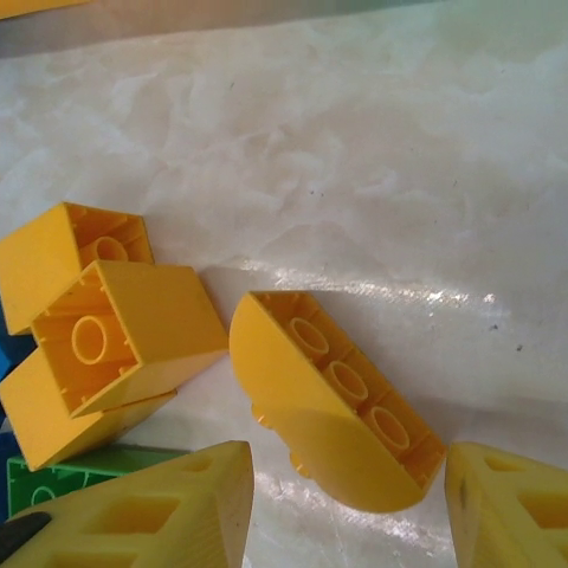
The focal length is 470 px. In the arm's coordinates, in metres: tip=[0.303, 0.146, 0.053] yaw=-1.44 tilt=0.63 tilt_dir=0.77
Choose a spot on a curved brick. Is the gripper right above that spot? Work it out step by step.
Curved brick: pixel (335, 401)
Going straight down, the gripper lands at: (374, 445)
Error right in the picture: about -0.010 m
Error up in the picture: about 0.009 m
Picture right, in the arm's axes = (cos(yaw), sin(yaw)) = (cos(-1.44), sin(-1.44)) = (0.130, -0.991)
Picture up, in the arm's axes = (-sin(yaw), cos(yaw)) = (0.991, 0.130)
Move = error right * picture right + error up * picture up = -0.010 * (0.130, -0.991) + 0.009 * (0.991, 0.130) = (0.008, 0.011) m
Goal = tip + move = (0.303, 0.146) + (0.008, 0.011) = (0.311, 0.157) m
Distance to move = sqrt(0.008^2 + 0.011^2) = 0.014 m
Lined up (within 0.02 m)? 0.014 < 0.02, so yes
